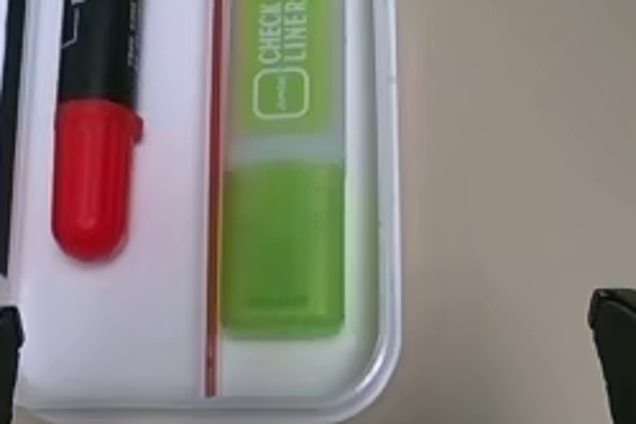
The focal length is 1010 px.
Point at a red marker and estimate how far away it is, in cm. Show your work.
Position in the image: (98, 126)
Endpoints: (64, 0), (138, 4)
Apparent span = sqrt((138 - 64)^2 + (4 - 0)^2) = 74 px
Actual span ≈ 1.6 cm
Depth = focal length * actual span / apparent span = 1010 * 1.6 / 74 = 21.8 cm
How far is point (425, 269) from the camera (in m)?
0.212
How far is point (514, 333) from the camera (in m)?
0.205
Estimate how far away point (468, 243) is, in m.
0.212
